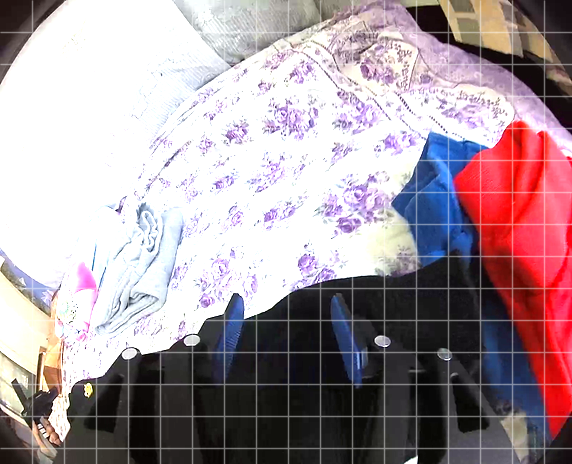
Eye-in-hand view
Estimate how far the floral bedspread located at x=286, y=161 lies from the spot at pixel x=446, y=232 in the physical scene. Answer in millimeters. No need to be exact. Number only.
245
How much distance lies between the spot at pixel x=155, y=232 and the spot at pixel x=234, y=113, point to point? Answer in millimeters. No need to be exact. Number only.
236
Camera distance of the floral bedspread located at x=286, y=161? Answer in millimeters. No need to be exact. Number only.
293
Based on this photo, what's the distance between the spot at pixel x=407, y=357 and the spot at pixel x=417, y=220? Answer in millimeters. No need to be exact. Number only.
73
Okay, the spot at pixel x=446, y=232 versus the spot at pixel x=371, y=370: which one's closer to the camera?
spot at pixel x=371, y=370
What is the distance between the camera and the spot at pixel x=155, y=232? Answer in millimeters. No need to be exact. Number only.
286
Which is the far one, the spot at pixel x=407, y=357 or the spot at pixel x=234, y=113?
spot at pixel x=234, y=113
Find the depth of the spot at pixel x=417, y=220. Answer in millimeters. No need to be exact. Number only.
105
